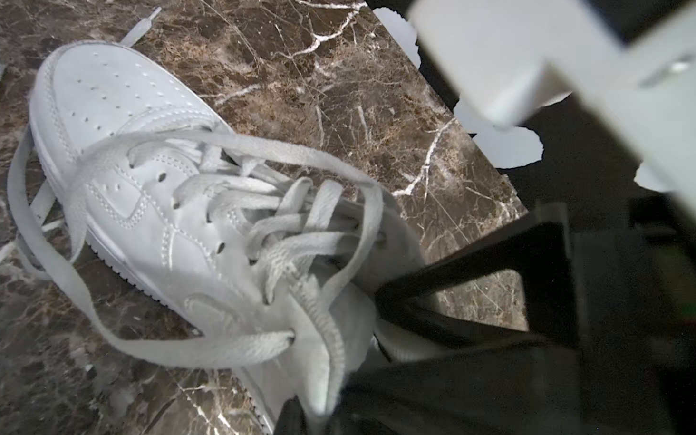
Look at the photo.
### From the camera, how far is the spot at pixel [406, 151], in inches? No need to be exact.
around 13 inches

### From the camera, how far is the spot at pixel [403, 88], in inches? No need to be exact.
around 15 inches

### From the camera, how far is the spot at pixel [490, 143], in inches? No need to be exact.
around 20 inches

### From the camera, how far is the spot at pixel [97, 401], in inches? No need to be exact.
around 5 inches

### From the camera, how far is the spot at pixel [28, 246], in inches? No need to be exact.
around 5 inches

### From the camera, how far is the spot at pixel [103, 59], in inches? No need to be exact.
around 6 inches

